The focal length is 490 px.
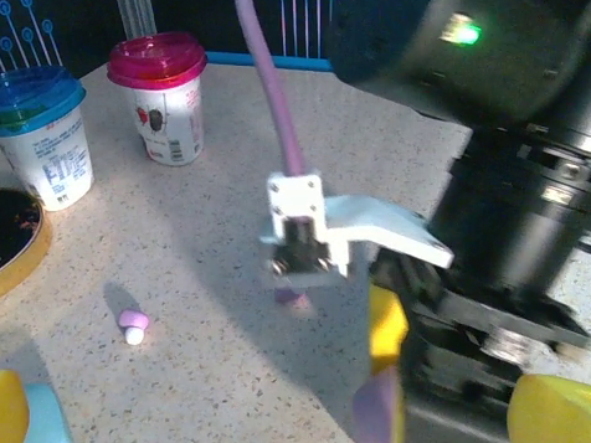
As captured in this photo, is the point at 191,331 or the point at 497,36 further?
the point at 191,331

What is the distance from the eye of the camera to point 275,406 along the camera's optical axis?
278 mm

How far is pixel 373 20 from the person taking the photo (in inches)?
5.93

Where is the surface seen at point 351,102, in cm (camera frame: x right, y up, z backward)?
(6.7, 14.3, -58.8)

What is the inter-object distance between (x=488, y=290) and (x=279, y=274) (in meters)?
0.079

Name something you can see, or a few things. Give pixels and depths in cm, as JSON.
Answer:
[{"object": "lilac earbud", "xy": [130, 324], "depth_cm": 31.4}]

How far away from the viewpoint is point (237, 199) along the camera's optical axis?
0.442m

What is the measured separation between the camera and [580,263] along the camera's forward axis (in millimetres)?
360

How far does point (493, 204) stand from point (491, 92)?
49 mm

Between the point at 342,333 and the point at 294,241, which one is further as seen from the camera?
the point at 342,333

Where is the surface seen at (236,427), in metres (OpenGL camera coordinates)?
(-0.033, -0.116, -0.268)

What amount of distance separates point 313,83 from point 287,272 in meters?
0.484

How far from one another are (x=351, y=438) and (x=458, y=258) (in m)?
0.129

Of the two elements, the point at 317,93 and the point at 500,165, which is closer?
the point at 500,165

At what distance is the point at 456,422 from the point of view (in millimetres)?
166

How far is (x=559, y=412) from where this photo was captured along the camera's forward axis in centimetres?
8.4

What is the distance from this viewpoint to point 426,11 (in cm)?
13.0

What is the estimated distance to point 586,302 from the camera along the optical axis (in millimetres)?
332
